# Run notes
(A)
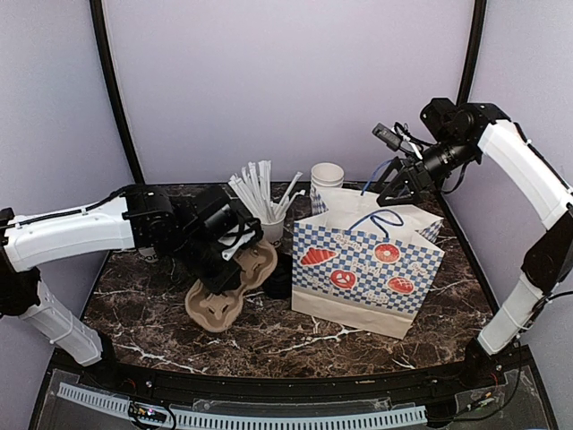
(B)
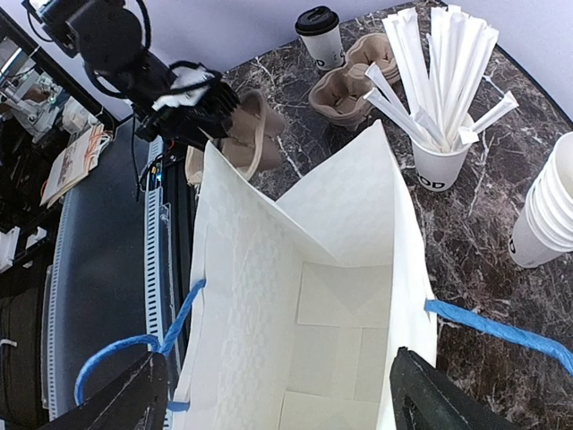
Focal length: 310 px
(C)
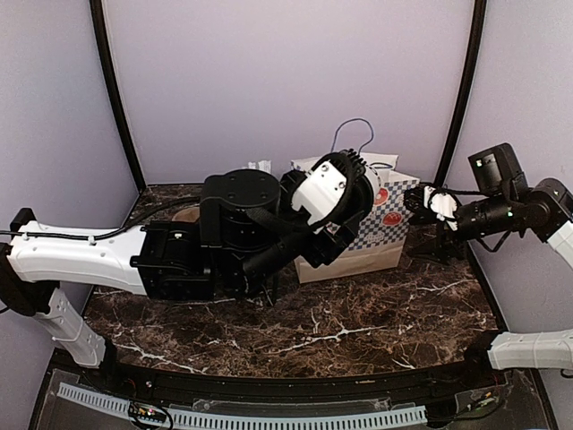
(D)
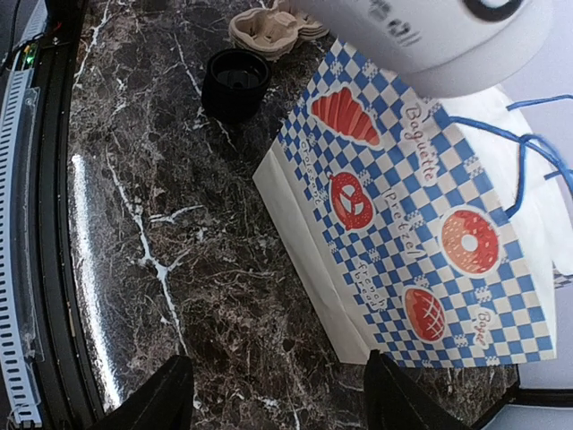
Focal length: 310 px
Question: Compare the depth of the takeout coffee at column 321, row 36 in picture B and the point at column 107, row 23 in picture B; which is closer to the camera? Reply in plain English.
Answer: The point at column 107, row 23 in picture B, by the look of it.

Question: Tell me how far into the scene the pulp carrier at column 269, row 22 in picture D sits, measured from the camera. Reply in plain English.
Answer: 18.8 inches from the camera.

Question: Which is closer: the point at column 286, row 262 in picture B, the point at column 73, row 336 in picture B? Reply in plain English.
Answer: It's the point at column 286, row 262 in picture B.

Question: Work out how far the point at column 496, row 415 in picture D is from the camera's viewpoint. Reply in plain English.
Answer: I'd say 17.5 inches.

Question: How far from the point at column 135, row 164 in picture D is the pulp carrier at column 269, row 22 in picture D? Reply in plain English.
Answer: Roughly 13.5 inches.

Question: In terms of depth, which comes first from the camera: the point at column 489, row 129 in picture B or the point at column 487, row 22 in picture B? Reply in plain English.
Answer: Pretty sure it's the point at column 489, row 129 in picture B.

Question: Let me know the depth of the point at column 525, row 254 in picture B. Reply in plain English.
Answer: The camera is 11.0 inches from the point at column 525, row 254 in picture B.

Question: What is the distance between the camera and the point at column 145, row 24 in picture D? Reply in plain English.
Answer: 18.3 inches from the camera.

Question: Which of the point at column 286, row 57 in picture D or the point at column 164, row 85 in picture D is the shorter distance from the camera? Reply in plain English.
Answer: The point at column 164, row 85 in picture D sits closer.

